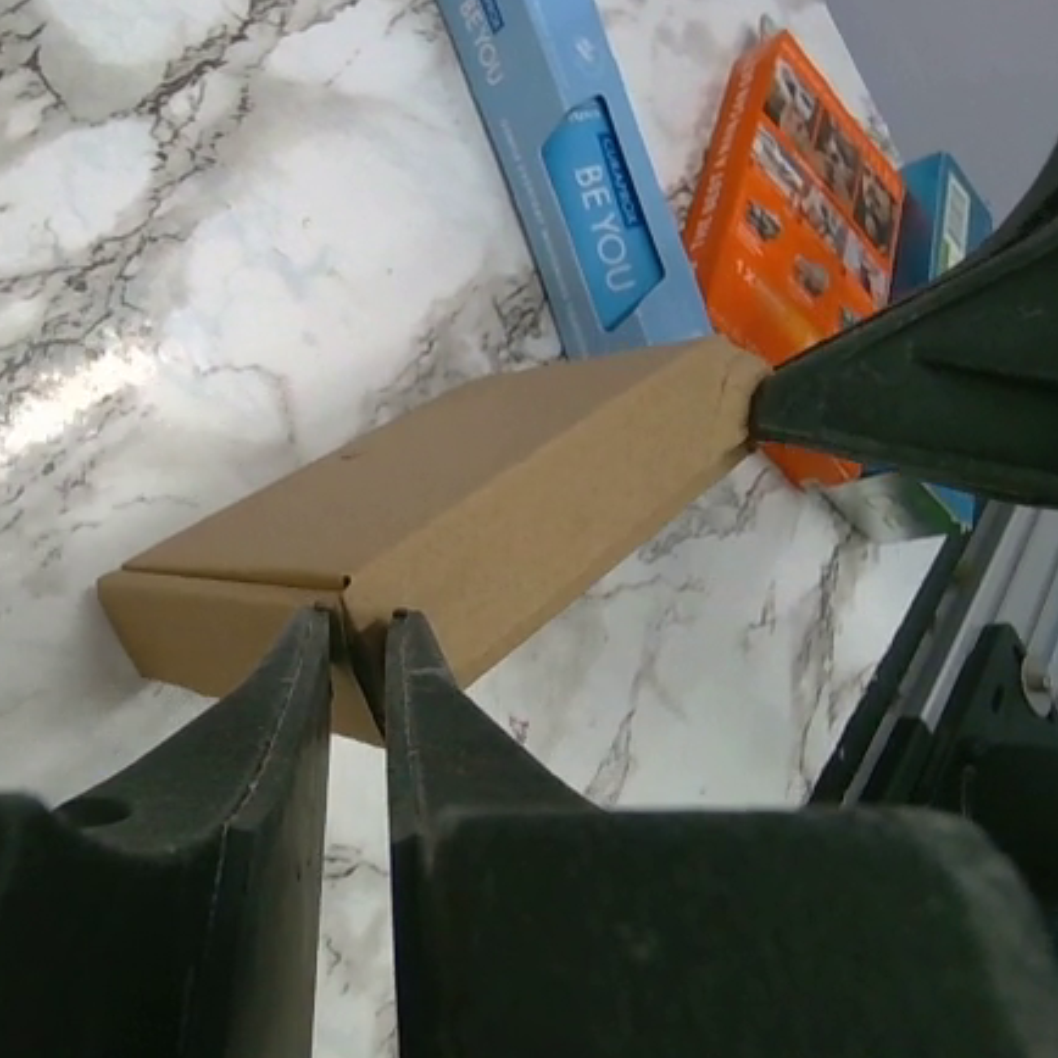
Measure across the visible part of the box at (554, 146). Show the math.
Real span ~ 4.7 cm
Endpoints: (500, 166), (636, 118)
Span in the image = sqrt((636 - 500)**2 + (166 - 118)**2) = 144 px
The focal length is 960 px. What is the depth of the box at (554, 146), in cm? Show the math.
Distance = focal length * real span / span in the image = 960 * 4.7 / 144 = 31.3 cm
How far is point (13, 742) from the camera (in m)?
0.193
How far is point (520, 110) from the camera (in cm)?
30.0
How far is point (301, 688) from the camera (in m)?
0.110
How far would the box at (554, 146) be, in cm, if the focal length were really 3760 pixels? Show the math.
Distance = focal length * real span / span in the image = 3760 * 4.7 / 144 = 122.7 cm
